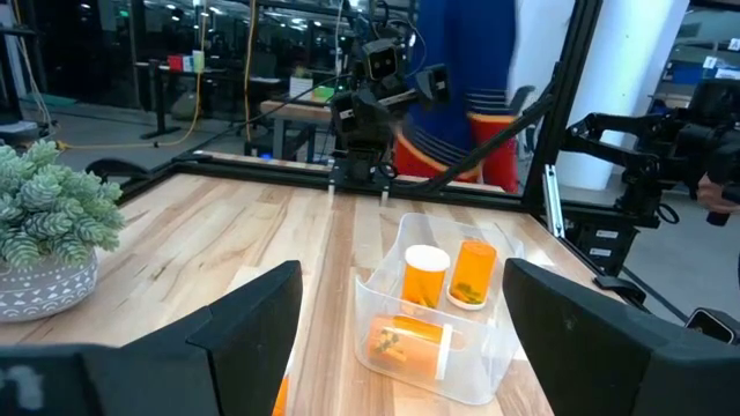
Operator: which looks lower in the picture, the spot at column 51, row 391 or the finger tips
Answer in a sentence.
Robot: In the picture, the spot at column 51, row 391 appears lower than the finger tips.
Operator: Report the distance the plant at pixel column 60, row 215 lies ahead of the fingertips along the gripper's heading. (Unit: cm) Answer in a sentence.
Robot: Only counting the approach direction, the plant at pixel column 60, row 215 is forward of the fingertip plane by 18.5 cm.
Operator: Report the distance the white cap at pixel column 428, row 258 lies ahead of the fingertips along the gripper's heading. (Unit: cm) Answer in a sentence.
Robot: Only counting the approach direction, the white cap at pixel column 428, row 258 is forward of the fingertip plane by 25.1 cm.
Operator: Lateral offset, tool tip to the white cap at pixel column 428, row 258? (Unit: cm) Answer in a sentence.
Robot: To line the gripper up with the white cap at pixel column 428, row 258, it needs to move 4.6 cm to the right.
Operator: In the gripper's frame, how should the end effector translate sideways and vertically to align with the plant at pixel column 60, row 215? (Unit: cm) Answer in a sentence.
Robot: In the end effector's frame, pointing the fingers straight at the plant at pixel column 60, row 215 calls for a shift of 26.6 cm to the left and 5.0 cm down.
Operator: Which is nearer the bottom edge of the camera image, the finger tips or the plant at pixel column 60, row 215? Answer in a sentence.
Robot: The finger tips are nearer the bottom of the camera image than the plant at pixel column 60, row 215.
